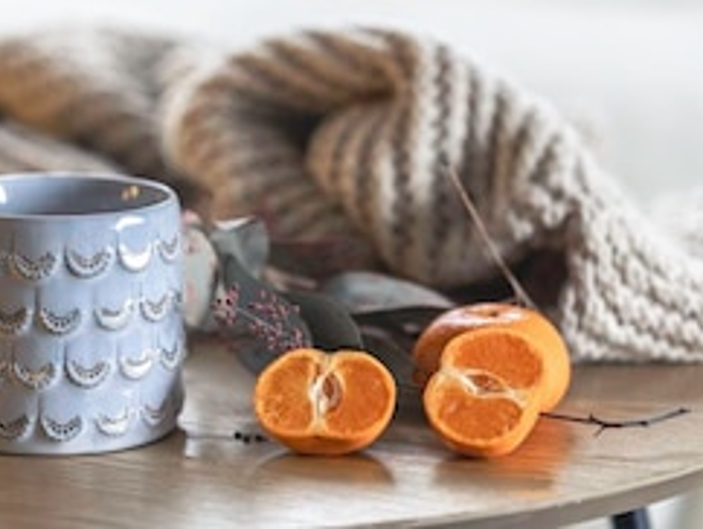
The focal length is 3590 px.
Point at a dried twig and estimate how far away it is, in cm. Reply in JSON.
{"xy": [486, 239], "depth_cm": 138.0}
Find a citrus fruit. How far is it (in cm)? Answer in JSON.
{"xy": [498, 321], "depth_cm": 128.5}
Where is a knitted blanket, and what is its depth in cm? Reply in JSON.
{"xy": [367, 178], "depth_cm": 140.6}
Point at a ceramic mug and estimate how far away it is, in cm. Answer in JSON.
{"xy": [42, 312], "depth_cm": 121.7}
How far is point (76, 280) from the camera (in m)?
1.217
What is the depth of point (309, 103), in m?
1.453
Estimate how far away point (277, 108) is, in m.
1.463
